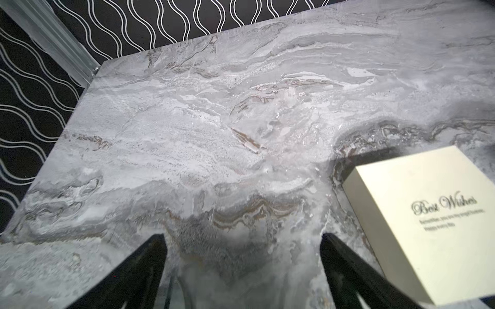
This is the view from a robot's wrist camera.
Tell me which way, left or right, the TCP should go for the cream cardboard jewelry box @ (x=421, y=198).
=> Right
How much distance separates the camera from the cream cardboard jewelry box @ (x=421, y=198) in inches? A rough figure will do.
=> 5 inches
